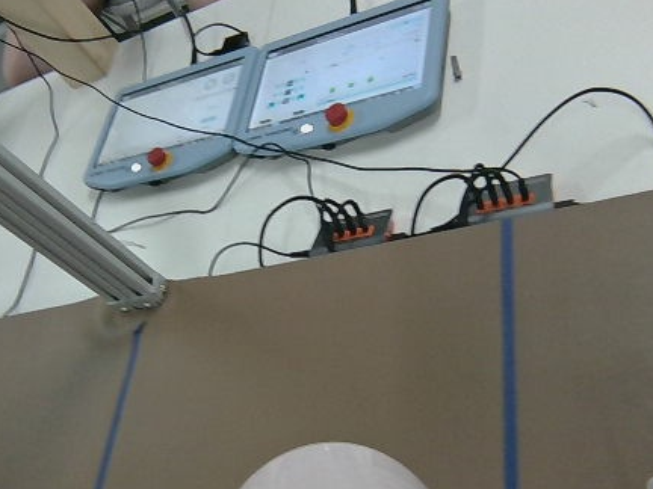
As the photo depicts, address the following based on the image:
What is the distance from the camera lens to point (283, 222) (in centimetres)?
90.2

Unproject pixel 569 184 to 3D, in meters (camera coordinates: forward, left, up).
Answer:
(0.742, -0.249, 0.061)

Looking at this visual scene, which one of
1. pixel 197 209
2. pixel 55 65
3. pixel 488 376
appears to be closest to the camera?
pixel 488 376

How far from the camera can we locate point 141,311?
0.773 meters

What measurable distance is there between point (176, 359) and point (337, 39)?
0.538 m

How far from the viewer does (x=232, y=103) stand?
1.046m

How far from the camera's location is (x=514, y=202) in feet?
2.365

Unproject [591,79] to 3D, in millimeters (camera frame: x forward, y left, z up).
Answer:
(801, -291, 182)

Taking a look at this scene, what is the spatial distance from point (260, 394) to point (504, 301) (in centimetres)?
23.3

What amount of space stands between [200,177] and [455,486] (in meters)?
0.657

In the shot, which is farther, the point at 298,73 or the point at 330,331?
the point at 298,73

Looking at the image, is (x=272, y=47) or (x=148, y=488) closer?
(x=148, y=488)

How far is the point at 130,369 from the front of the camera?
0.734 metres

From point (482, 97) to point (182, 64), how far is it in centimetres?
58.9

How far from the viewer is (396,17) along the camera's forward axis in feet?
3.210

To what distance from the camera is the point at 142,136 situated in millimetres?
1110

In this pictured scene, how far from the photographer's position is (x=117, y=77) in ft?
4.297

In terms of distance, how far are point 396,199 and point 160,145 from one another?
0.427m

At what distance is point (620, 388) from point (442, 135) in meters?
0.427

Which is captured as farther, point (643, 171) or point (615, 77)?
point (615, 77)

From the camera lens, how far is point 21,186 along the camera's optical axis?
0.611m

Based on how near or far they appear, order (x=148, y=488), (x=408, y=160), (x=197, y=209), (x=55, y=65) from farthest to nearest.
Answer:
(x=55, y=65), (x=197, y=209), (x=408, y=160), (x=148, y=488)

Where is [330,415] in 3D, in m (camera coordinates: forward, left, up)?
(0.596, -0.003, -0.148)
